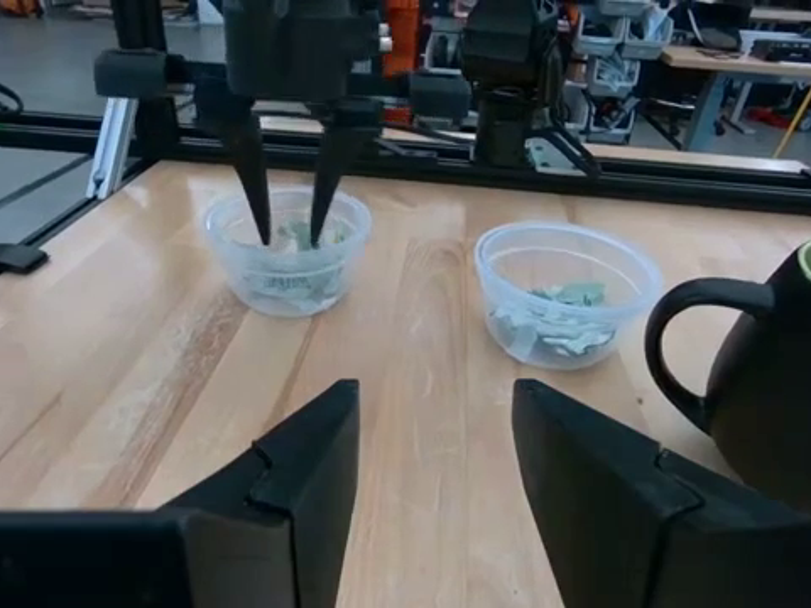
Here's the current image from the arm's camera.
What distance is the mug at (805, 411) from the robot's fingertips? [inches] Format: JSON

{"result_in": 7.0}

